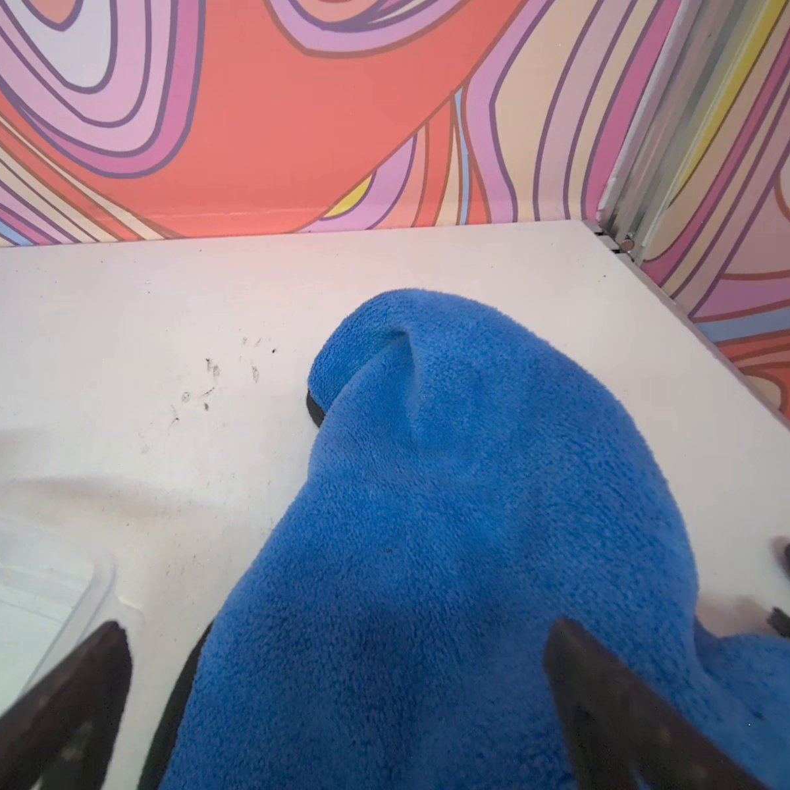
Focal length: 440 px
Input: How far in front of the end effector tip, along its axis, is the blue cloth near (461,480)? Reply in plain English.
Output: Around 70 mm forward.
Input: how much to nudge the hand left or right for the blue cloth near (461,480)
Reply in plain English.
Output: Approximately 46 mm to the right.
